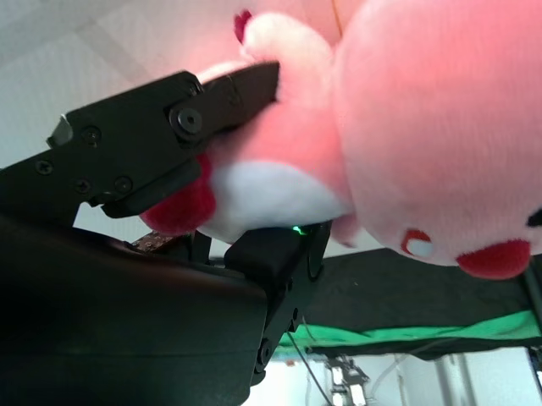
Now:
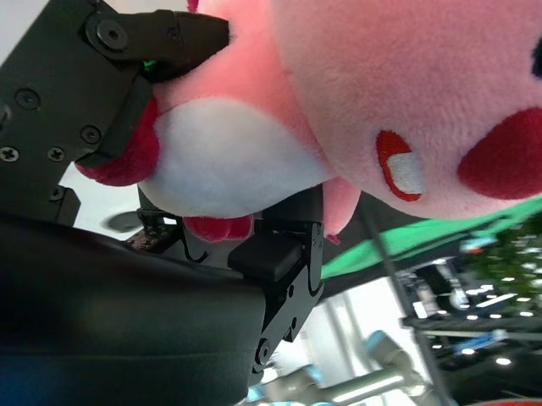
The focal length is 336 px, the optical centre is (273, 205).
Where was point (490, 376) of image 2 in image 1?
out of view
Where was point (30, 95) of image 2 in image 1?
on the gripper
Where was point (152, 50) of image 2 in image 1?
on the gripper
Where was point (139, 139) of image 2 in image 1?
moved
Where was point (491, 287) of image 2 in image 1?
out of view
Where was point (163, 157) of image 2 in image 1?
moved
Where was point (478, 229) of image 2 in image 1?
out of view
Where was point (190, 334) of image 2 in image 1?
on the gripper
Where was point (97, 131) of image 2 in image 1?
on the gripper
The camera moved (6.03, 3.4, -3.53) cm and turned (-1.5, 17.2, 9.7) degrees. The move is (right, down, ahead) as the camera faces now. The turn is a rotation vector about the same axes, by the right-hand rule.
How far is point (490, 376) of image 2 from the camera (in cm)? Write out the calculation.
Match in image 1: out of view, so can't triangulate
Depth ≈ 369.3 cm
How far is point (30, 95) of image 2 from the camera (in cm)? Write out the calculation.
Match in image 1: it moves with the camera, so can't triangulate
Depth ≈ 6.0 cm
